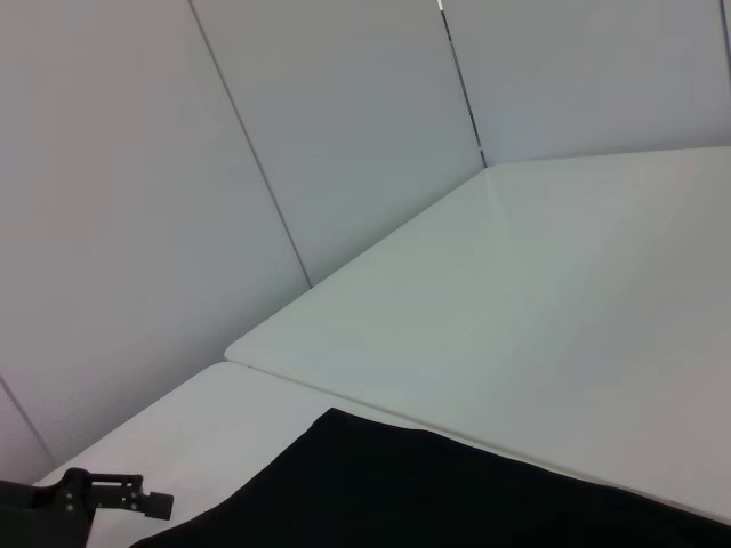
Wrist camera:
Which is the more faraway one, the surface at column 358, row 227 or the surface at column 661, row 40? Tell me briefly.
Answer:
Farther: the surface at column 358, row 227
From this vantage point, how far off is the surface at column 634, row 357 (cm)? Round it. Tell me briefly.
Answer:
I'd estimate 58 centimetres.
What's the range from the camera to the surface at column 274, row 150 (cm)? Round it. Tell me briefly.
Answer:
Roughly 95 centimetres.
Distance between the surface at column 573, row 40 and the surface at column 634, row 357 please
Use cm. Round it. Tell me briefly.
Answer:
It comes to 57 centimetres.
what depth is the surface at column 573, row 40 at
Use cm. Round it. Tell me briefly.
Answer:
Roughly 98 centimetres from the viewpoint.
